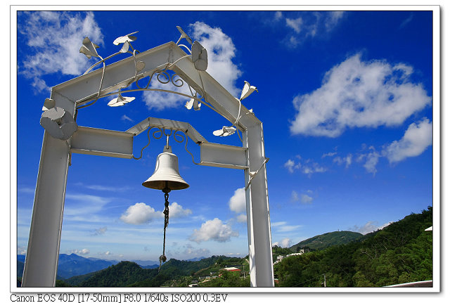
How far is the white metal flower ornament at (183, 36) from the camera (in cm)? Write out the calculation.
Edge pixels: (176, 26), (191, 44)
Real span ~ 20.9 cm
Span in the image = sqrt((191 - 176)**2 + (44 - 26)**2) = 23 px
Focal length ~ 350 px
Distance from the camera = focal length * real span / span in the image = 350 * 20.9 / 23 = 318.0 cm
